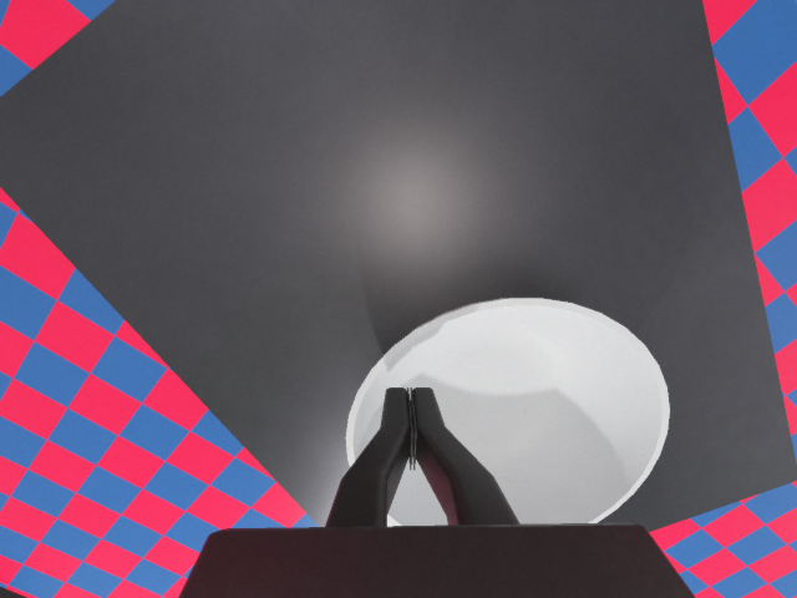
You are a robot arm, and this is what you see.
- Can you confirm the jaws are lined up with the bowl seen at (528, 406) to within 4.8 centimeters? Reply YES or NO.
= NO
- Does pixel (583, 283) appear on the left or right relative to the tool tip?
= right
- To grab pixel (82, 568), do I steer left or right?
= left
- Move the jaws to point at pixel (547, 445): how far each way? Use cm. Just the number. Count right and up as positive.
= 7.7, -4.4
